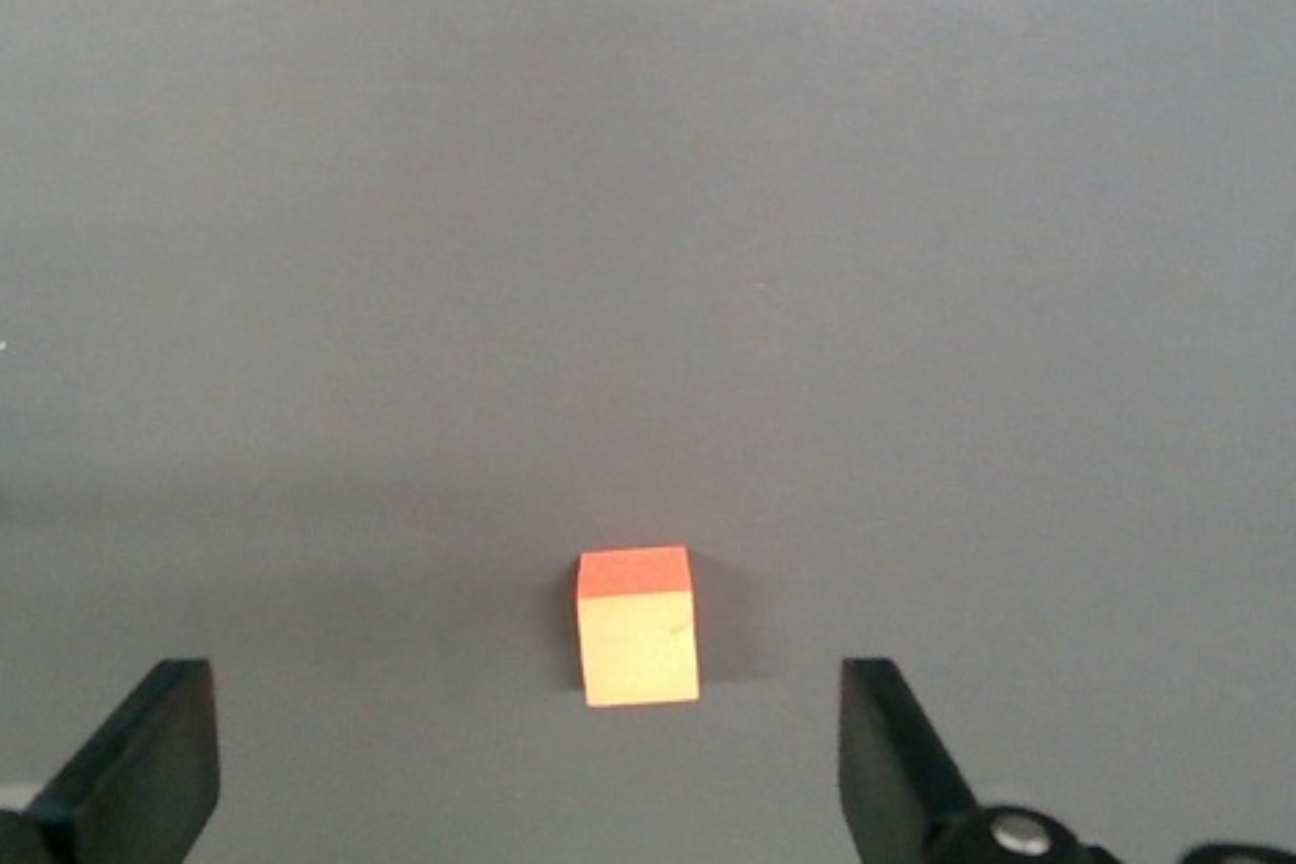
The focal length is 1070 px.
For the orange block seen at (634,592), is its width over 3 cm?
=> yep
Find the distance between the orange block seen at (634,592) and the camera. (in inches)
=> Looks like 22.1 in.
